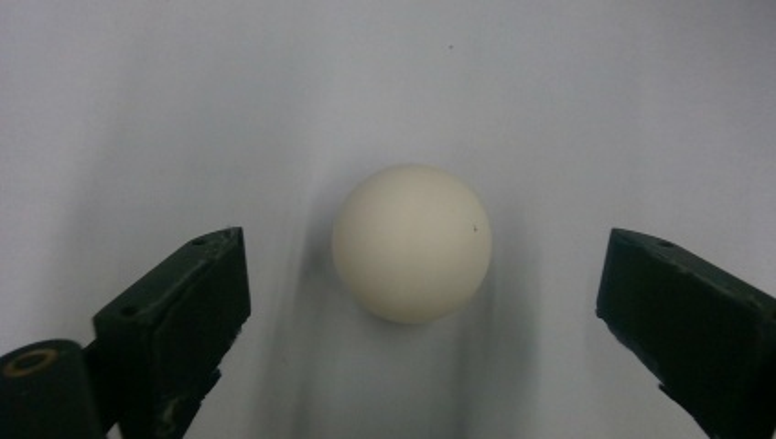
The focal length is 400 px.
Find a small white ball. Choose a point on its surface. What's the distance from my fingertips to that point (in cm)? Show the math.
Where the fingertips would meet: pixel (421, 246), depth ≈ 11.4 cm
Small white ball: pixel (412, 244), depth ≈ 8.7 cm
Ahead = object depth − fingertip depth = 8.7 − 11.4 = -2.7 cm
Right of the fingertips ≈ -0.4 cm
Down from the fingertips ≈ -0.2 cm
Distance = √(ahead² + right² + down²) = √((-2.7)² + (-0.4)² + (-0.2)²) = 2.7 cm
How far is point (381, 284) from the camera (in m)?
0.090
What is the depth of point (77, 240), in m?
0.126
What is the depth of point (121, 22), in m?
0.145
